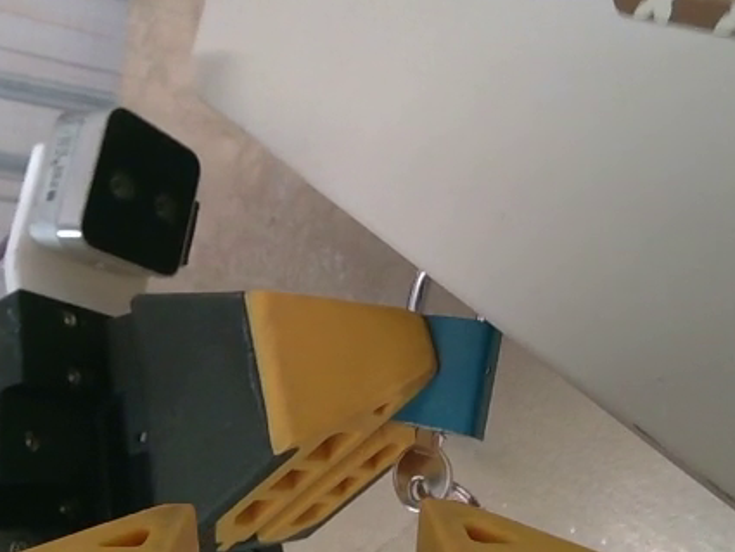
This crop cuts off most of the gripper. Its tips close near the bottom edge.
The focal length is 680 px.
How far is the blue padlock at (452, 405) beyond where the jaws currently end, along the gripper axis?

4.7 centimeters

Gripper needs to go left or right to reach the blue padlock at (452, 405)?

right

